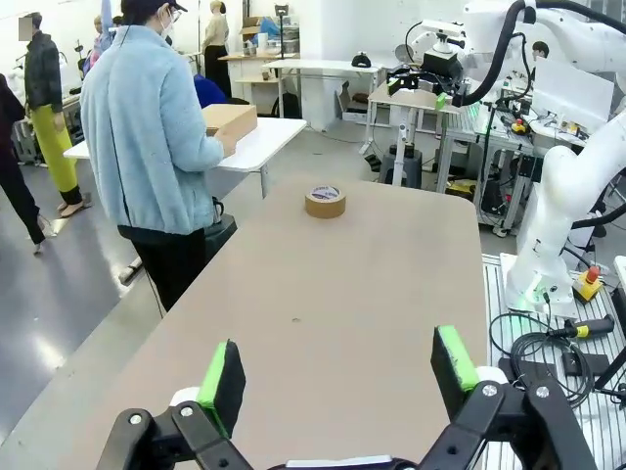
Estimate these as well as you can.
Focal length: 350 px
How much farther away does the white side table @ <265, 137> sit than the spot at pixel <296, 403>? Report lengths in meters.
Around 0.97 m.
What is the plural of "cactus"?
The plural of "cactus" is "cacti" or "cactuses".
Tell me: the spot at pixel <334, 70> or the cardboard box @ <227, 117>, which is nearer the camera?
The cardboard box @ <227, 117>.
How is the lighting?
The scene is brightly lit, with some pale areas looking washed out.
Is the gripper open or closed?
The gripper is open, with its fingers spread wide apart.
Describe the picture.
A robot's black and green gripper fingers reach over a brown tabletop with a roll of tape on it, in a busy workshop with people, tables and white robot arms.
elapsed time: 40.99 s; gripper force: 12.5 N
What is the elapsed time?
40.99 s
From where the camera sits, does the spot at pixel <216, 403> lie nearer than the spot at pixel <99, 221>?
Yes.
